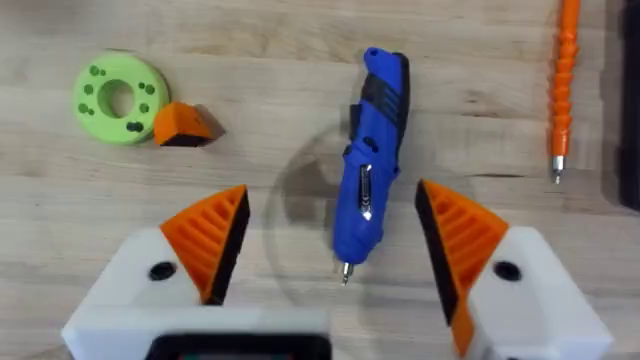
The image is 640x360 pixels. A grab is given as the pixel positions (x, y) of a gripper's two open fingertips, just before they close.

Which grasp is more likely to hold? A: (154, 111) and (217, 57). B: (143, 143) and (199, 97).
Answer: B

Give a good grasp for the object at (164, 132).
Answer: [[148, 92], [204, 156]]

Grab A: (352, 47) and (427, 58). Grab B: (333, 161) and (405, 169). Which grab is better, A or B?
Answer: B

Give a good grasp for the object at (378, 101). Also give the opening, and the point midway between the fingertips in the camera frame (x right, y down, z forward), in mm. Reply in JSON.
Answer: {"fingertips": [[329, 164], [407, 175]], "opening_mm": 78, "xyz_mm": [44, -5, 366]}

